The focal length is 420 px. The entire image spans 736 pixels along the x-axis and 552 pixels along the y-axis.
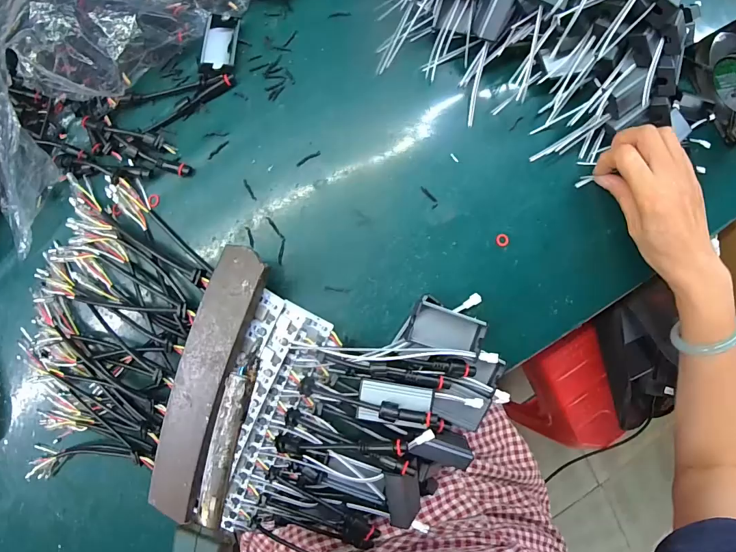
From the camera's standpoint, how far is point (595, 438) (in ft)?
1.793

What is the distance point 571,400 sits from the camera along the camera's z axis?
1.778 feet

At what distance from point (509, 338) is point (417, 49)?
246 mm

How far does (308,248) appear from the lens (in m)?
0.309

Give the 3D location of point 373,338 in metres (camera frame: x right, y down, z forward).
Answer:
(0.004, 0.045, 0.305)

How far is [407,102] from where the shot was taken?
0.311 m

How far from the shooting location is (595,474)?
103.4cm

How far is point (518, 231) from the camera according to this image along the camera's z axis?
312 millimetres

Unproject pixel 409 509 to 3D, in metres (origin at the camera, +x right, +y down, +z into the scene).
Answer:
(0.021, 0.166, 0.270)

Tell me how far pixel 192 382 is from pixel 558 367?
48.8cm

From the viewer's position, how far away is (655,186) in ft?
0.814

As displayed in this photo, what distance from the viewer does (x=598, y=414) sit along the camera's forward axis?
54.2 cm

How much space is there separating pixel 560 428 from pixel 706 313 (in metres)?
0.394

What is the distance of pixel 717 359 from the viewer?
0.254m

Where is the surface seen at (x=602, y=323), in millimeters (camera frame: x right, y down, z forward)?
(328, 66, 529)

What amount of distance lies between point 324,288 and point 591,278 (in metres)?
0.214

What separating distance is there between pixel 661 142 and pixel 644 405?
1.538ft

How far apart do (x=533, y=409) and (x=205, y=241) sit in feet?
2.029
